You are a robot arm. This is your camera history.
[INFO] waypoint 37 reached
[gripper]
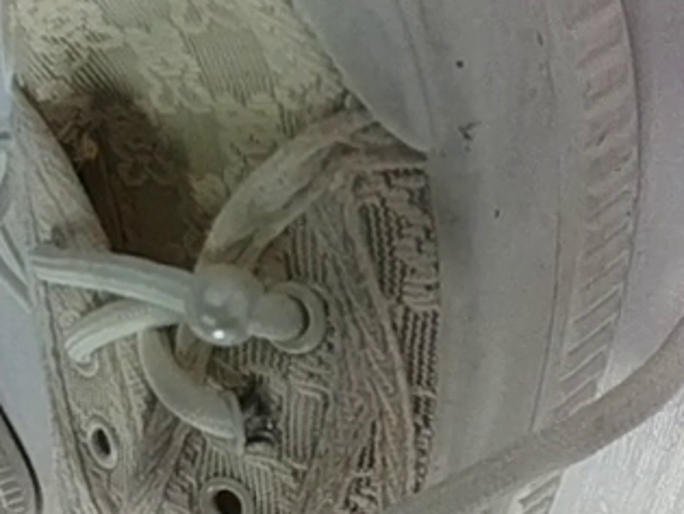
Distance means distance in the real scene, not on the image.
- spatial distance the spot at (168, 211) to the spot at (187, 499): 0.047 metres.
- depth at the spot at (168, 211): 0.121 metres.
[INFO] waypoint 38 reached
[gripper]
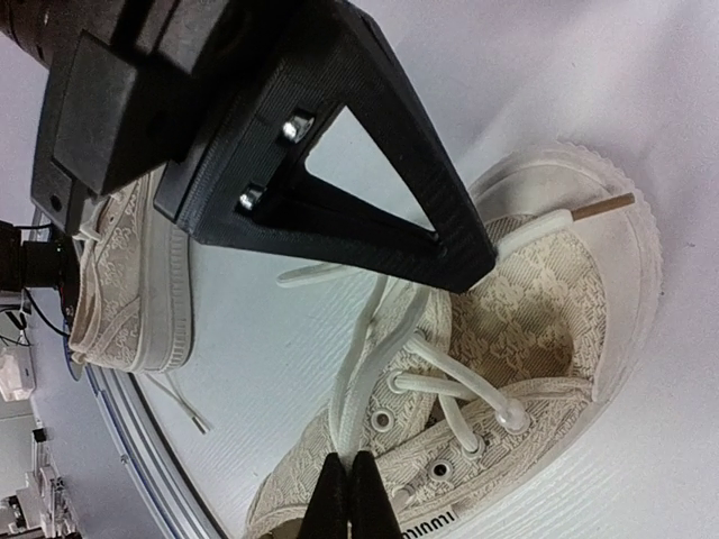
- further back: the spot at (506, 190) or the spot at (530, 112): The spot at (530, 112).
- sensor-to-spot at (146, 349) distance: 0.251 metres.
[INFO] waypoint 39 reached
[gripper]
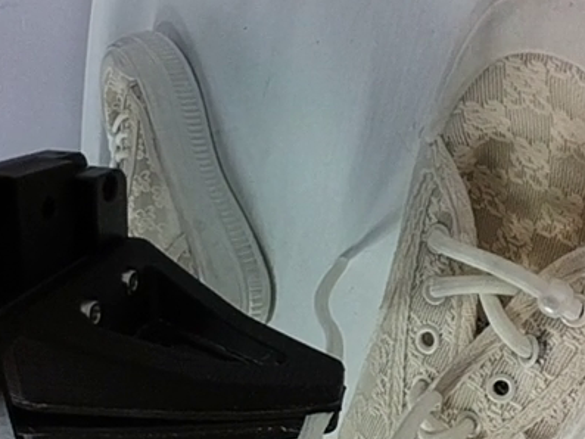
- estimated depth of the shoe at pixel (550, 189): 0.131 metres.
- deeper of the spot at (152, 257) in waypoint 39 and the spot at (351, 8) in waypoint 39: The spot at (351, 8) in waypoint 39.
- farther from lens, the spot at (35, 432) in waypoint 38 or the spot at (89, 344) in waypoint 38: The spot at (35, 432) in waypoint 38.
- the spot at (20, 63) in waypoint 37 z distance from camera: 0.107 metres.
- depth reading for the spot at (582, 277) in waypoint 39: 0.112 metres.
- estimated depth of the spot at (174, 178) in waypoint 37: 0.119 metres.
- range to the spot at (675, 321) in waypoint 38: 0.120 metres.
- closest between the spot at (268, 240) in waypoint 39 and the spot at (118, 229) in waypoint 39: The spot at (118, 229) in waypoint 39.
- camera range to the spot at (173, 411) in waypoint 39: 0.108 metres.
